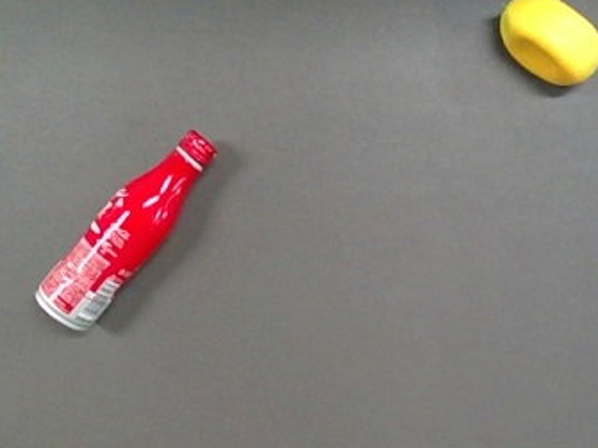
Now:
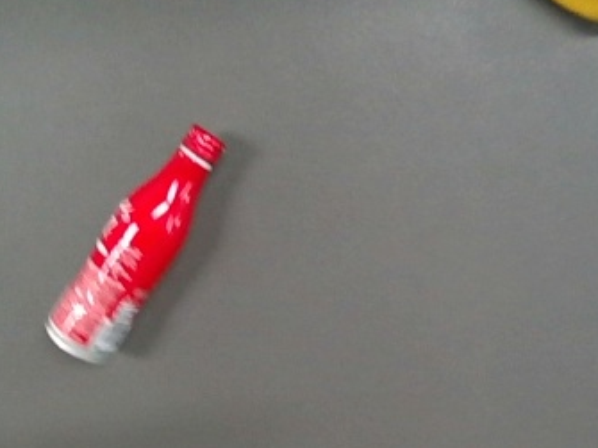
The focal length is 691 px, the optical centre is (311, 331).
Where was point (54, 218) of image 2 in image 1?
[56, 199]
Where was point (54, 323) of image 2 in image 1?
[43, 291]
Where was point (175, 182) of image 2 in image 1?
[169, 179]
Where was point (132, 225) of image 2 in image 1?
[126, 212]
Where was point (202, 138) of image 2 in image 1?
[197, 142]
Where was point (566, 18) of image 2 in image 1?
[526, 79]
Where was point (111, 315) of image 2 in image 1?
[96, 288]
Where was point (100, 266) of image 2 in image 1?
[92, 245]
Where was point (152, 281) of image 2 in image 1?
[137, 263]
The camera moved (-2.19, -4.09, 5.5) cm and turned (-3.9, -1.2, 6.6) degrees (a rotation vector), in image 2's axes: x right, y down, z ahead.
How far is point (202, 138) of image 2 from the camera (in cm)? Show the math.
Same point in image 1: (197, 142)
Lens distortion: small
Without the rotation = (197, 142) rotated by (3.9, 1.2, -6.6) degrees = (186, 105)
Parallax in y = 105 - 138 = -33 px
Pixels from centre = 105 - 331 = -226 px
Depth = (focal length · move down - pixels from centre · move ahead) / parallax = (691 · (-4.09) - (-226) · 5.5) / (-33) = (-2826.19 - (-1243)) / (-33) = -1583.19 / (-33) = 48.0 cm
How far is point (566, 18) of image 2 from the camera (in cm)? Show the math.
Same point in image 1: (526, 79)
Lens distortion: small
Without the rotation = (526, 79) rotated by (3.9, 1.2, -6.6) degrees = (514, -3)
Parallax in x = 514 - 566 = -52 px
Pixels from centre = 514 - 311 = 203 px
Depth = (focal length · move right - pixels from centre · move ahead) / parallax = (691 · (-2.19) - 203 · 5.5) / (-52) = (-1513.29 - 1116.5) / (-52) = -2629.79 / (-52) = 50.6 cm
